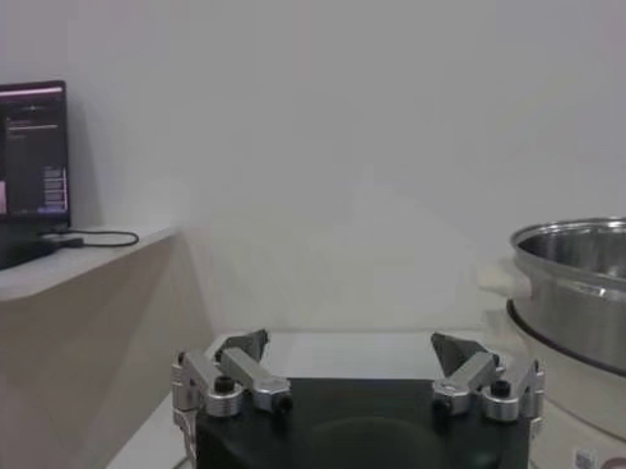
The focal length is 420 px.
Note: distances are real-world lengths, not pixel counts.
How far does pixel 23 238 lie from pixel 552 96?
775 mm

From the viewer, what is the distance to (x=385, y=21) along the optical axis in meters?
0.662

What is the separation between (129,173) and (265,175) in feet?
0.844

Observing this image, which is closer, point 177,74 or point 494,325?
point 494,325

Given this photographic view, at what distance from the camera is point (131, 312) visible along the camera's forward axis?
832 mm

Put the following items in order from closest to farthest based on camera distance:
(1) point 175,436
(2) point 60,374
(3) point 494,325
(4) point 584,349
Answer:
(4) point 584,349
(3) point 494,325
(1) point 175,436
(2) point 60,374

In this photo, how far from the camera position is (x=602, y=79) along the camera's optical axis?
0.617m

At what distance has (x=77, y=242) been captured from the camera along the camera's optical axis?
610 mm

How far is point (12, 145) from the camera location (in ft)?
2.488

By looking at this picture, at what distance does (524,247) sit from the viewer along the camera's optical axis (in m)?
0.465

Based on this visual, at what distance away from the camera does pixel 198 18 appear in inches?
28.13

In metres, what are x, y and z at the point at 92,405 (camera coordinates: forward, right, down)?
(0.891, -0.459, 0.357)

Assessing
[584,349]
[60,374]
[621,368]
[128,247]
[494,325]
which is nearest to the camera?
[621,368]

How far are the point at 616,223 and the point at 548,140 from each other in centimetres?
21.6

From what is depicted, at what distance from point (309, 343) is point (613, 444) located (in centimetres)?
46.9

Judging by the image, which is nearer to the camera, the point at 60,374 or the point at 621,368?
the point at 621,368

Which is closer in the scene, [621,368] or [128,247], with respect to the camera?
[621,368]

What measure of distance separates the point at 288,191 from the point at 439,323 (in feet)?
1.142

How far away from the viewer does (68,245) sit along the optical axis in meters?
0.607

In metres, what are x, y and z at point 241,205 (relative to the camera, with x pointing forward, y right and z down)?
(0.753, -0.126, -0.051)

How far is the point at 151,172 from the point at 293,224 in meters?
0.278

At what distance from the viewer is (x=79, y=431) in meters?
0.910

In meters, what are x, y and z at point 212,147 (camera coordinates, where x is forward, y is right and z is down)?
(0.745, -0.175, -0.153)
